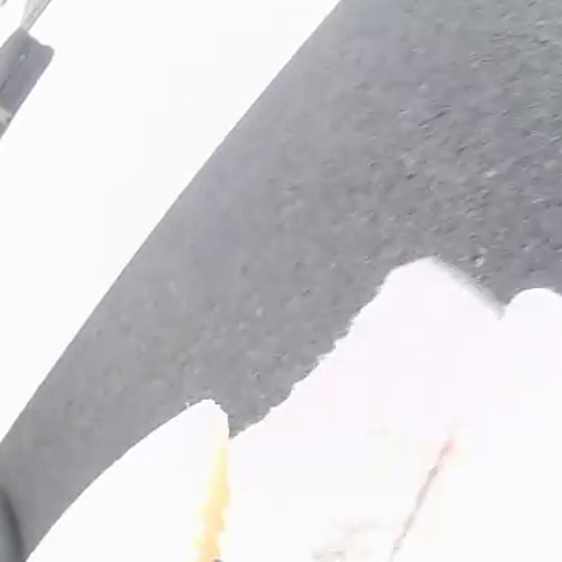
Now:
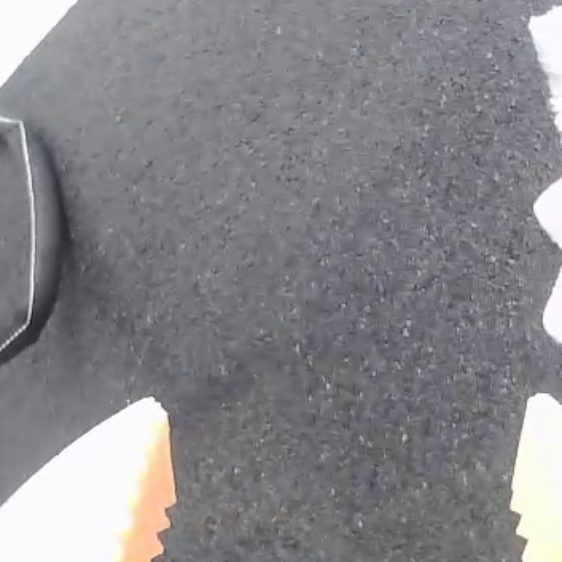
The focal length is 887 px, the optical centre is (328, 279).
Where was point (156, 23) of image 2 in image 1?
[94, 407]
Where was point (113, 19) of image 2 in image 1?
[67, 400]
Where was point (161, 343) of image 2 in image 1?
out of view
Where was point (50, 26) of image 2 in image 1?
[28, 398]
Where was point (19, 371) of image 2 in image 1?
out of view
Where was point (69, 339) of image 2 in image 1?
out of view
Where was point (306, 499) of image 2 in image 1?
out of view
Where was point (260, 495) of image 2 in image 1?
out of view
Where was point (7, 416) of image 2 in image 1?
out of view
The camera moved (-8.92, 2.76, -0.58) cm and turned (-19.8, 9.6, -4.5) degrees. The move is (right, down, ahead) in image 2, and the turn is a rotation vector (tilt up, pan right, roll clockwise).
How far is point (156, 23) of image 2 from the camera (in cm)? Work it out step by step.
Same point in image 1: (94, 407)
Lens distortion: too large to triangulate
Depth ~ 34.6 cm
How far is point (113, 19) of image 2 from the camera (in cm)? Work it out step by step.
Same point in image 1: (67, 400)
Lens distortion: too large to triangulate
Depth ~ 36.6 cm
